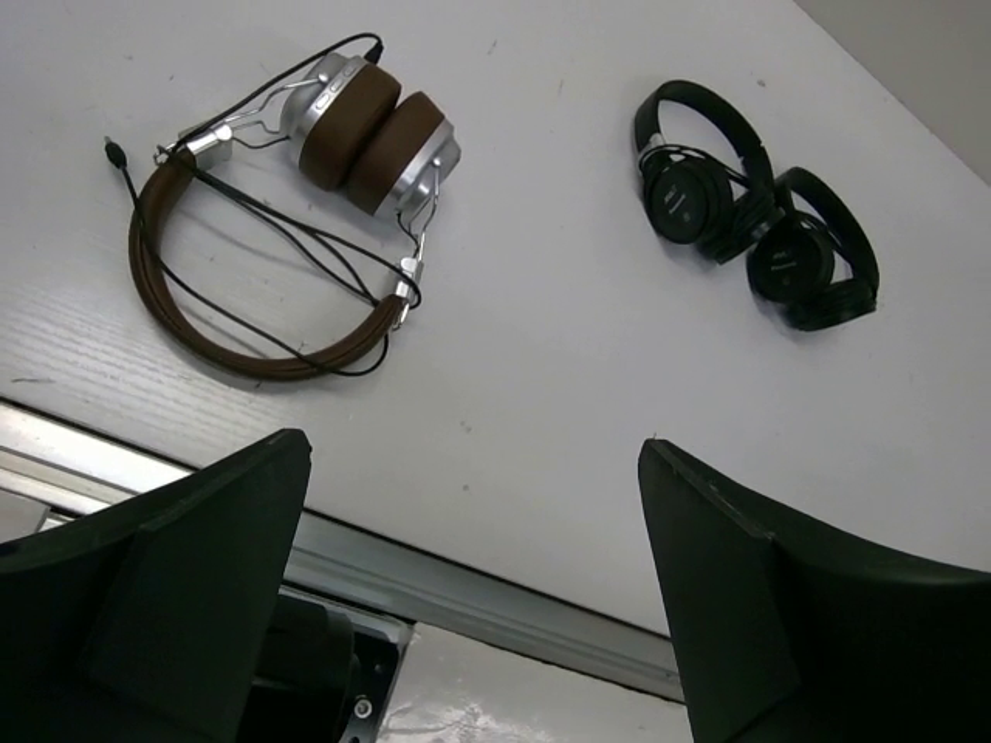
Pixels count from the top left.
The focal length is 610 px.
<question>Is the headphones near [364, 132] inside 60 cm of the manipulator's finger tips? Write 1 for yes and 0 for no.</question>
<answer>1</answer>
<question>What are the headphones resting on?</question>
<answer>A white tabletop</answer>
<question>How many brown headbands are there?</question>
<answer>Just one</answer>
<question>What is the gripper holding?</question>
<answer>The gripper isn't holding anything.</answer>
